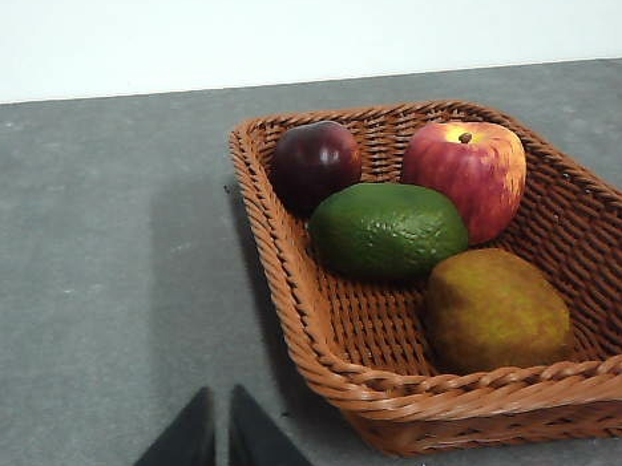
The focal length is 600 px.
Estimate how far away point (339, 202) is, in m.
0.337
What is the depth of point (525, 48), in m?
0.736
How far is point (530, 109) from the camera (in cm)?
61.1
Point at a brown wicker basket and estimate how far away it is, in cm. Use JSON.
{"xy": [355, 339], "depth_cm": 30.5}
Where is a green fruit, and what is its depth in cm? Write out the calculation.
Position in the image: (374, 231)
Edges: (310, 231), (465, 231)
Apparent size = 465 − 310 = 155 px
True size ≈ 8.3 cm
Depth = focal length × true size ÷ apparent size = 600 × 8.3 ÷ 155 = 32.1 cm
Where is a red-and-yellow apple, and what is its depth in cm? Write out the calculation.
Position in the image: (468, 159)
Edges: (423, 126), (516, 209)
Apparent size = √((516 − 423)² + (209 − 126)²) = 125 px
True size ≈ 7.3 cm
Depth = focal length × true size ÷ apparent size = 600 × 7.3 ÷ 125 = 35.0 cm
